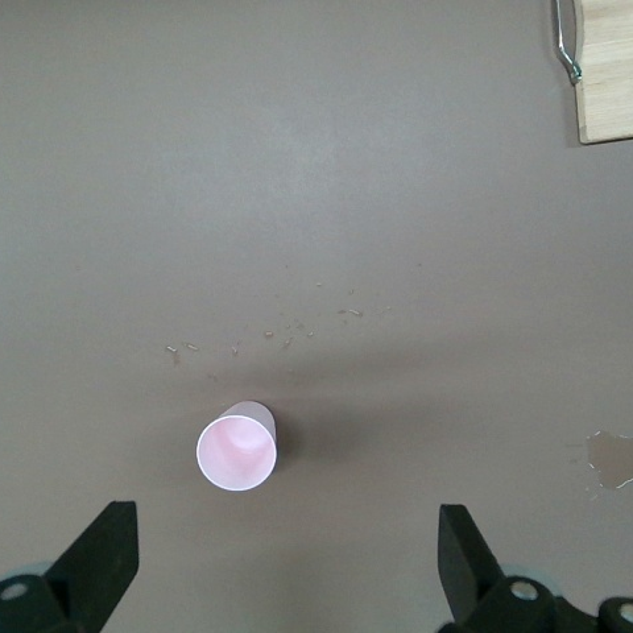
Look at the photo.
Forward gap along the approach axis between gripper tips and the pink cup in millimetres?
385 mm from the fingertips.
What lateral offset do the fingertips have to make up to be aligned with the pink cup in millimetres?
Around 86 mm to the left.
